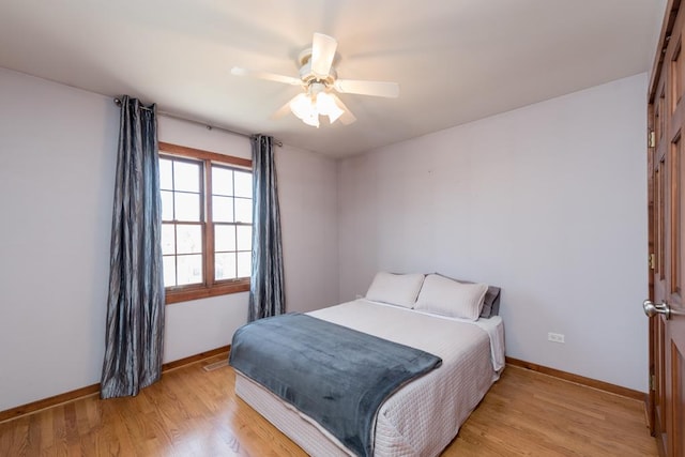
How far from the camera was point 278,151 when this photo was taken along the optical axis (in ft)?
12.6

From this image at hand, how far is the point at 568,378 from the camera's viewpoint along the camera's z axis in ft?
8.39

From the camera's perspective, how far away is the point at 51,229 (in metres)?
2.31

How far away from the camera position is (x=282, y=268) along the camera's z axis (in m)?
3.68

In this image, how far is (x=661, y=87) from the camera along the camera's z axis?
57.4 inches

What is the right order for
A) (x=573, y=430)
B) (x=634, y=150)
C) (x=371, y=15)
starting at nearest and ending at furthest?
(x=371, y=15) → (x=573, y=430) → (x=634, y=150)

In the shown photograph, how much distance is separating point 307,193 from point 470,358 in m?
2.91

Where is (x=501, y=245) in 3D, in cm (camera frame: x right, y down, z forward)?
(163, 18, 296)

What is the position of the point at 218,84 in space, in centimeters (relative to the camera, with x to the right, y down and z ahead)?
(-100, -117, 235)

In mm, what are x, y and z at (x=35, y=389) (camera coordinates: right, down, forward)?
(-2348, 1229, 2217)

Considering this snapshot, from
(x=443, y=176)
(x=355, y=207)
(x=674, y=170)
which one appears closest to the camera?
(x=674, y=170)

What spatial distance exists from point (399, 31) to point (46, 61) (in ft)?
8.05

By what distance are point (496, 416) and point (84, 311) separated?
11.0 ft

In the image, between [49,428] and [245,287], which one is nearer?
[49,428]

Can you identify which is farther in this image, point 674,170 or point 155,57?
point 155,57

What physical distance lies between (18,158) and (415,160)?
3687mm

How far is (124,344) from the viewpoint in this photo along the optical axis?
8.32ft

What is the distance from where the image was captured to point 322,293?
4.36 m

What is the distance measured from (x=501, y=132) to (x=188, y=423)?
373cm

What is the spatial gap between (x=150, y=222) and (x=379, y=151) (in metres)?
2.89

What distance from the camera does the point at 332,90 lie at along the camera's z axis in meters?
2.08

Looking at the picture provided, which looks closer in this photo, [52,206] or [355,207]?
[52,206]

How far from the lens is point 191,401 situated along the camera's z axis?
2359mm
